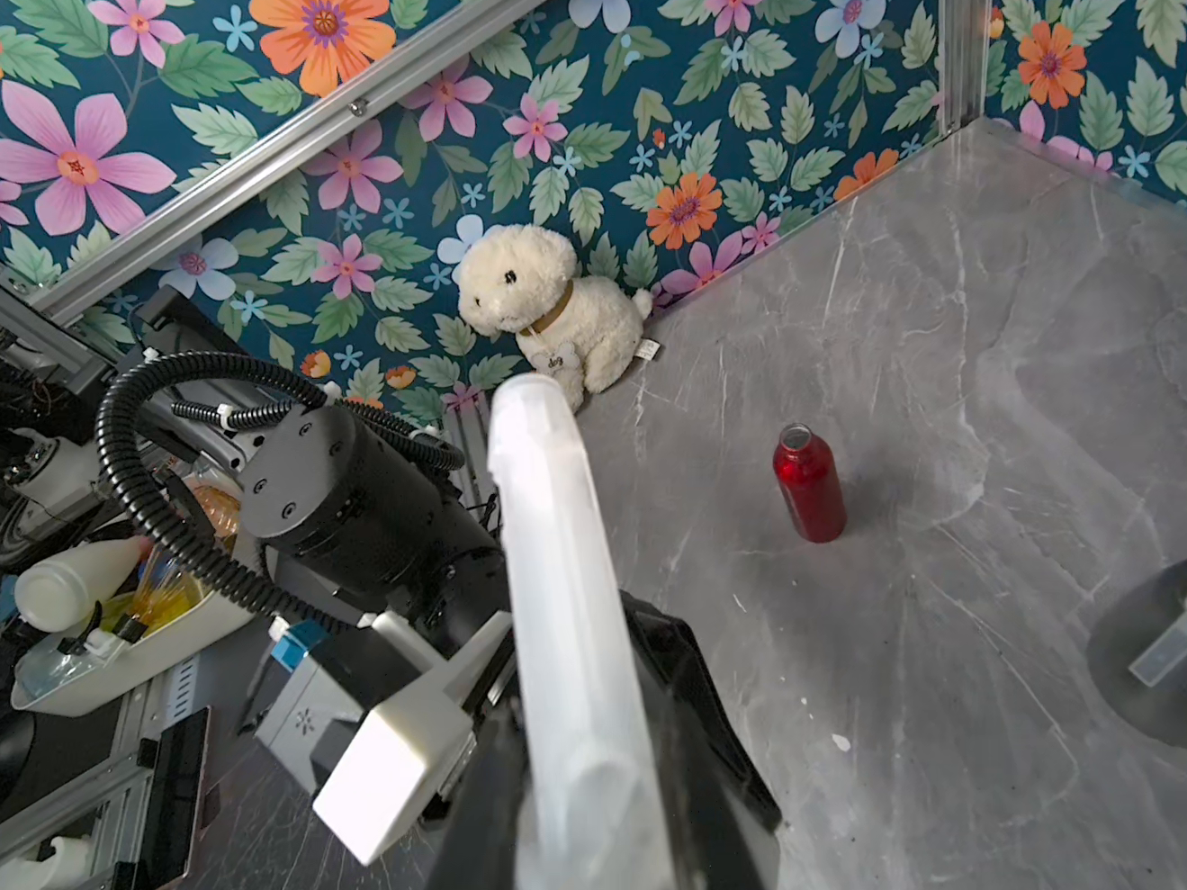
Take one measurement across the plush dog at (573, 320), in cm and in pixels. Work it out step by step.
Actual size ≈ 22.3 cm
Edge pixels: (476, 242), (628, 364)
Size in pixels = √((628 - 476)² + (364 - 242)²) = 195 px
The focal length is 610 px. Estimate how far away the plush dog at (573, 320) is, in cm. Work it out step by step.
Distance = focal length · actual size / size in pixels = 610 · 22.3 / 195 = 69.8 cm
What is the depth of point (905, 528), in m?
0.522
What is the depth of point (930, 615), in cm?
47.7
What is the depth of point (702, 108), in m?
0.701
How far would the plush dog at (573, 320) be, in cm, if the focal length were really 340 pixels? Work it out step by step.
Distance = focal length · actual size / size in pixels = 340 · 22.3 / 195 = 38.9 cm
